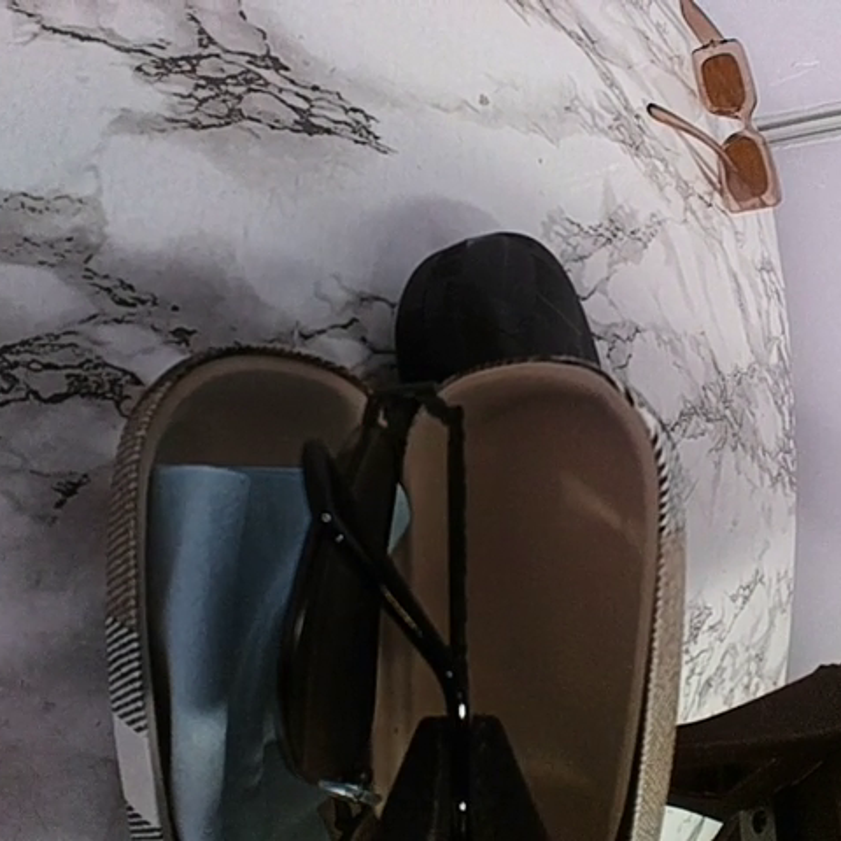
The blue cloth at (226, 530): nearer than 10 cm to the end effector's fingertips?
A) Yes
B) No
A)
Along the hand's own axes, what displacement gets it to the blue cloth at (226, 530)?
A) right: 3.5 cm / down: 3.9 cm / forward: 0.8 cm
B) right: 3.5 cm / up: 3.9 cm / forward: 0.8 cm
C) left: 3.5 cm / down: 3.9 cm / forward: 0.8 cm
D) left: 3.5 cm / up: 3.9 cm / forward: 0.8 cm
D)
